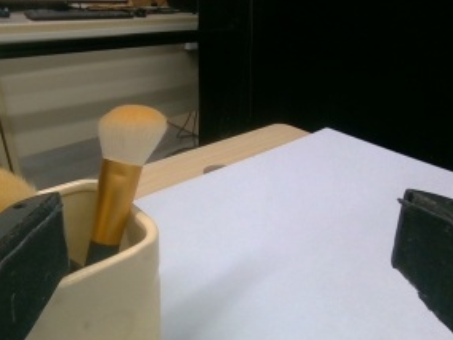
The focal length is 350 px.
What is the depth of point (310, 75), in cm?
125.2
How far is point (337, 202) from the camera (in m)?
0.414
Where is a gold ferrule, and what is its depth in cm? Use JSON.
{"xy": [120, 175], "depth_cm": 18.3}
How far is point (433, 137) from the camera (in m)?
0.971
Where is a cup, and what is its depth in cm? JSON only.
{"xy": [96, 331], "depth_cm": 17.0}
